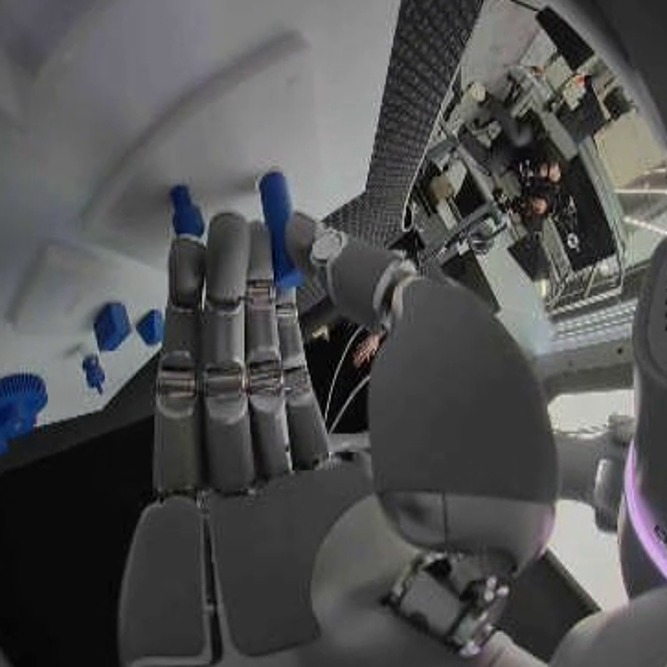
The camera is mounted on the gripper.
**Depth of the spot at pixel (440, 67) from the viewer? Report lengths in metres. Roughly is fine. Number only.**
0.12

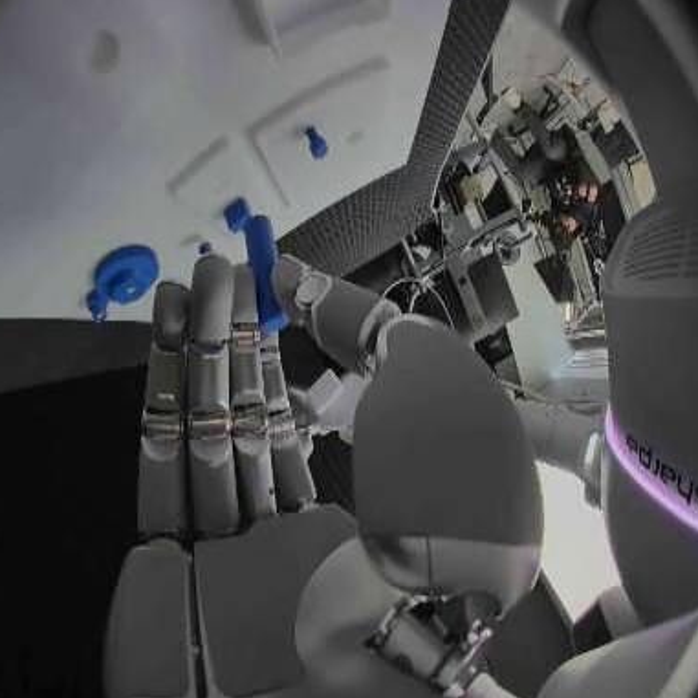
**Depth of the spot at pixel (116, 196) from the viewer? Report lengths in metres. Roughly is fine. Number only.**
0.10

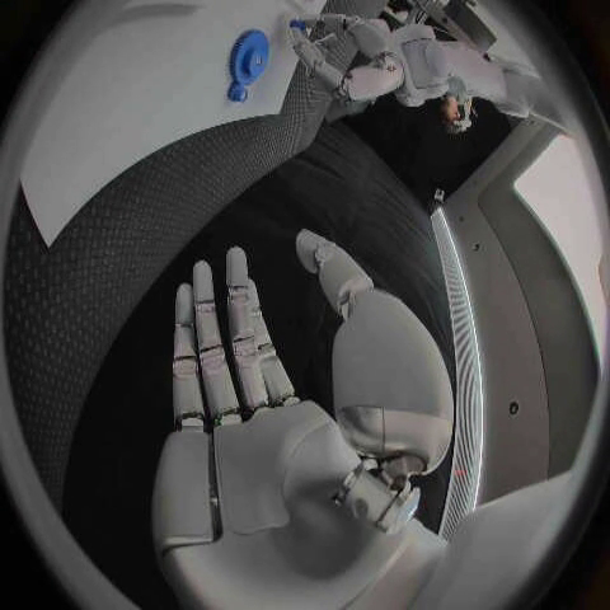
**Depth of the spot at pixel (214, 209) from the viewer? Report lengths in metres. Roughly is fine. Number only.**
0.28

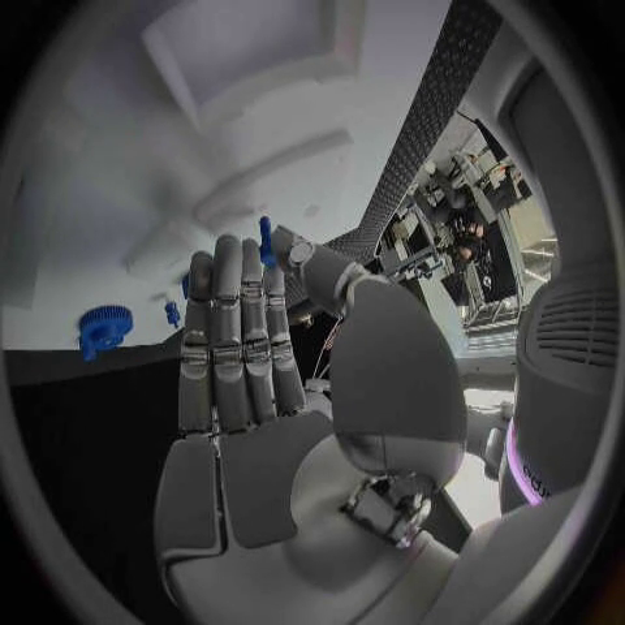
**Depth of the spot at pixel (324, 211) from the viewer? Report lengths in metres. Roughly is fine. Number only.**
0.17

